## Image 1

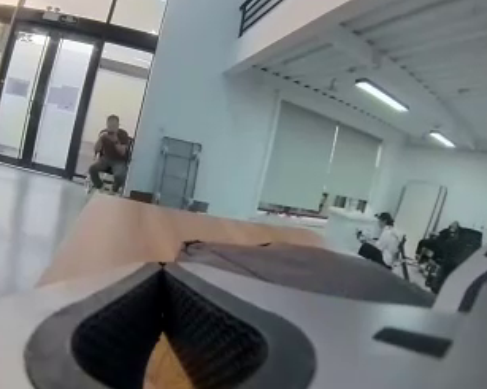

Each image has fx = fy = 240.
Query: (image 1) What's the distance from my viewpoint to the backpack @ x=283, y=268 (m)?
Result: That's 0.33 meters.
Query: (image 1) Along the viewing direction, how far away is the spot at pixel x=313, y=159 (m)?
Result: Looks like 5.03 meters.
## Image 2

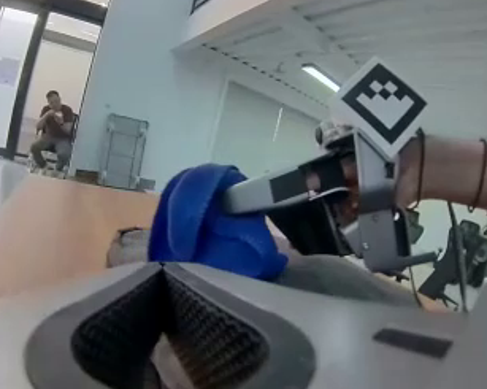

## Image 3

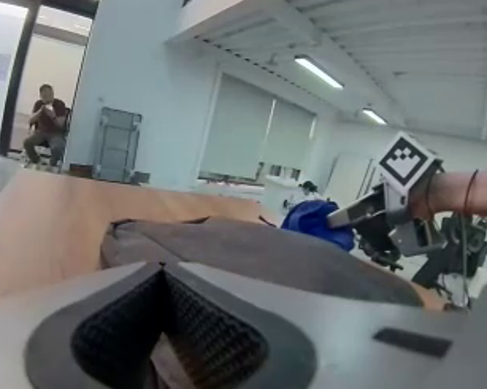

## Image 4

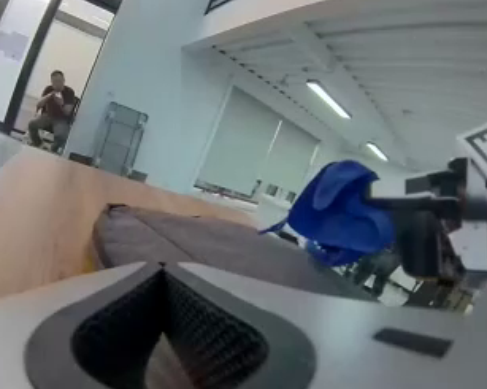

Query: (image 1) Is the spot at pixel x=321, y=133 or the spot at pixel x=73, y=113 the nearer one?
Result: It's the spot at pixel x=73, y=113.
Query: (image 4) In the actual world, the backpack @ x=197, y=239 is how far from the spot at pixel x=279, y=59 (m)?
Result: Around 3.82 meters, point to point.
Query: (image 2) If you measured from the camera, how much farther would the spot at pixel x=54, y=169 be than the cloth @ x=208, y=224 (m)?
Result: About 2.40 meters further away.
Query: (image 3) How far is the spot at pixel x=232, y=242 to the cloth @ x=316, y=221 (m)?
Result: 0.19 meters
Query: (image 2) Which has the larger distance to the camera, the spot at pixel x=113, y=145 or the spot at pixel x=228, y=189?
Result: Looks like the spot at pixel x=113, y=145.
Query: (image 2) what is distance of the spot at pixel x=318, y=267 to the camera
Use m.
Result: 0.30 meters from the camera.
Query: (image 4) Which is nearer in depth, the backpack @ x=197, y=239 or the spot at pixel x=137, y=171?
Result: Pretty sure it's the backpack @ x=197, y=239.
